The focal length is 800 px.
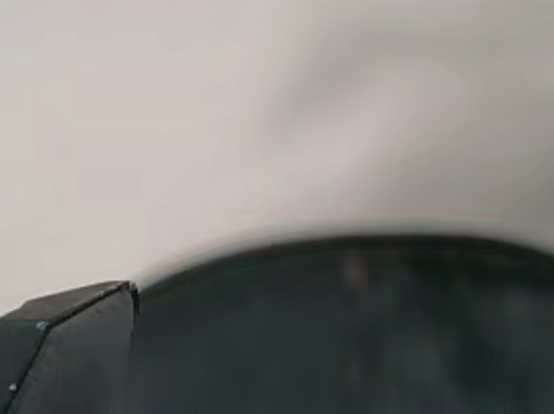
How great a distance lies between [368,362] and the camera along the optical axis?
216 millimetres

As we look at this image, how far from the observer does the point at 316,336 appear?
226 mm

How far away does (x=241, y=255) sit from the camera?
0.855ft

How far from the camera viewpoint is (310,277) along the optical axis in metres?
0.247

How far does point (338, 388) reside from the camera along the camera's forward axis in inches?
8.22

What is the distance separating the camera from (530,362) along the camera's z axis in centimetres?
20.9

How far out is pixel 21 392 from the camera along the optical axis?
0.070 m
